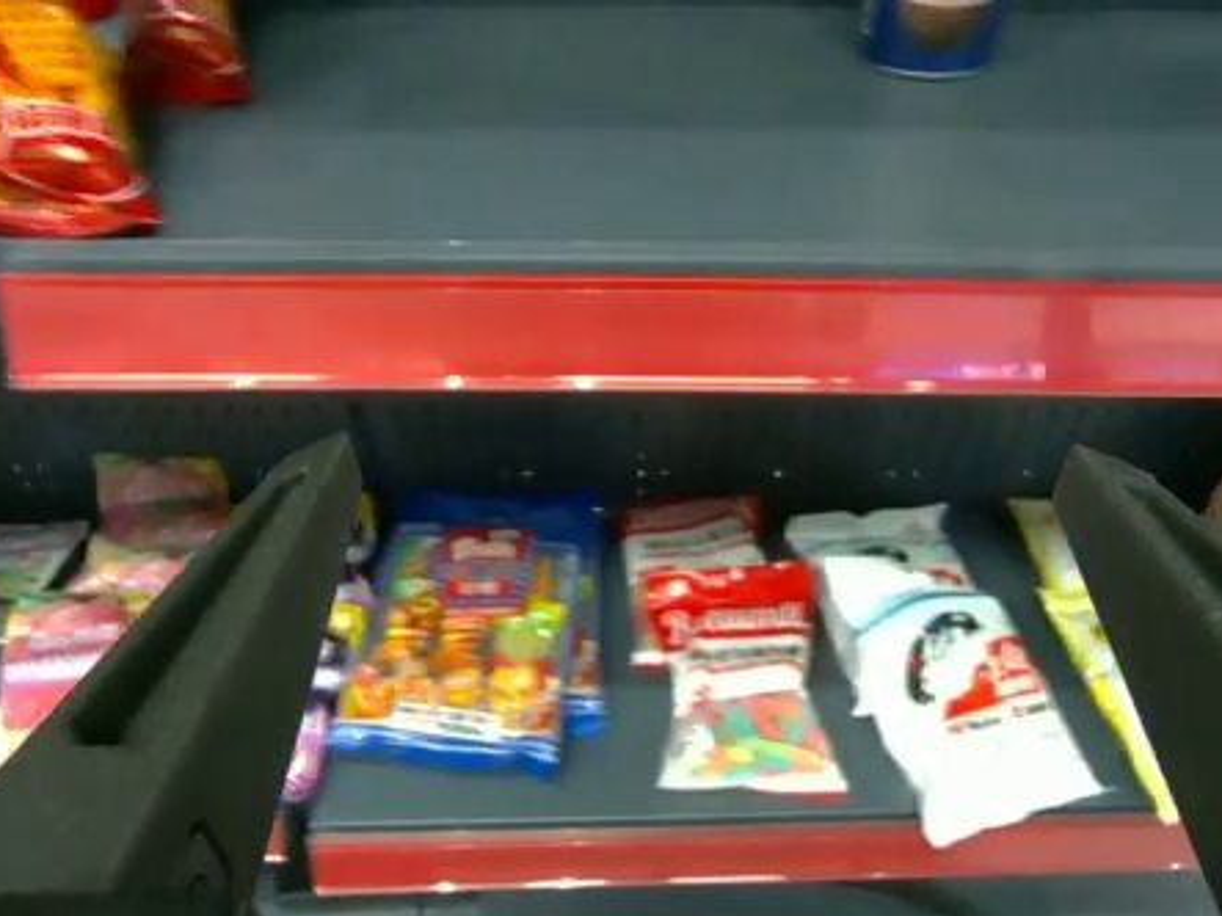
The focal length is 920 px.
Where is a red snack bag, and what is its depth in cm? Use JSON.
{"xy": [732, 616], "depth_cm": 58.4}
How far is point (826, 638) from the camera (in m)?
0.594
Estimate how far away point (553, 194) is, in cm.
31.2
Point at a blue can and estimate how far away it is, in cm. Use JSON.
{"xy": [944, 45], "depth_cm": 38.3}
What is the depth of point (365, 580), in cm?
62.3
